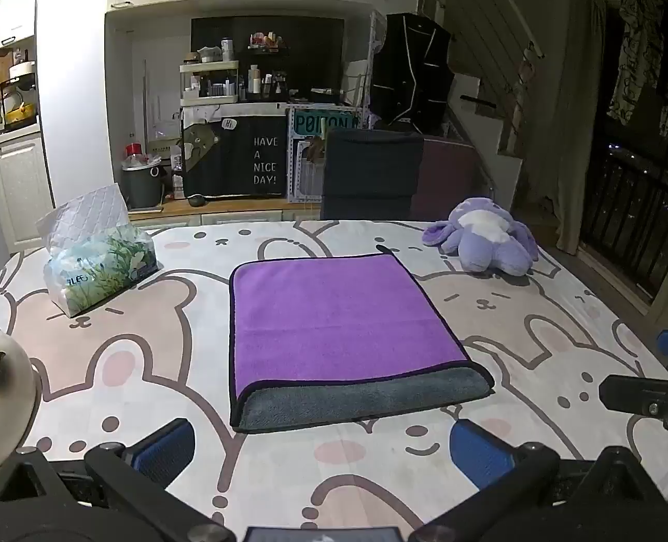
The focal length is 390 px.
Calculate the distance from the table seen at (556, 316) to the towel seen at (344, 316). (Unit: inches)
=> It comes to 14.7 inches.
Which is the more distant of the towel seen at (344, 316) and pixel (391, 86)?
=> Pixel (391, 86) is further away.
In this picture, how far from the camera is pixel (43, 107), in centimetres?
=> 159.6 centimetres or so.
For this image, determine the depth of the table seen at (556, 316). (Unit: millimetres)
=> I'd estimate 585 millimetres.
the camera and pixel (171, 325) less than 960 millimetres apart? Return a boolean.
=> true
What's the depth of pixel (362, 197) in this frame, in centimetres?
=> It's 145.9 centimetres away.
